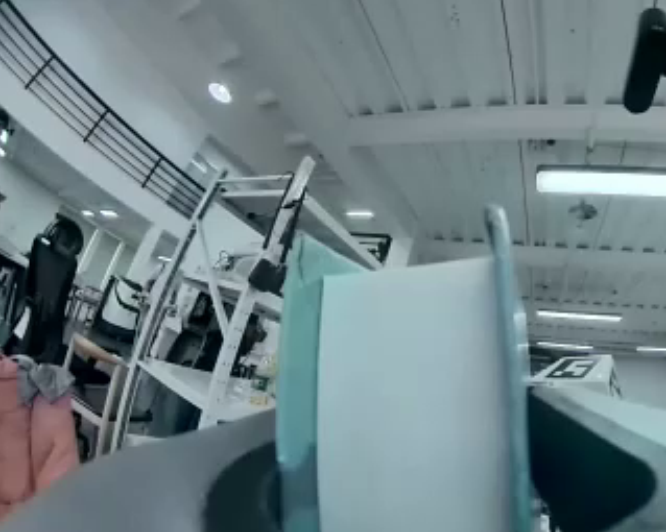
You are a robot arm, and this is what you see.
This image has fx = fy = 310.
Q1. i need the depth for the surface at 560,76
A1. Roughly 1276 mm from the viewpoint.

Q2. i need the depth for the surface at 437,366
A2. Roughly 82 mm from the viewpoint.

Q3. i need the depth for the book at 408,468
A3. Roughly 79 mm from the viewpoint.

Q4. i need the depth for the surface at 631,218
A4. Roughly 2000 mm from the viewpoint.

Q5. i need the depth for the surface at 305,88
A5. Roughly 2049 mm from the viewpoint.

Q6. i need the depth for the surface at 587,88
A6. Roughly 1242 mm from the viewpoint.

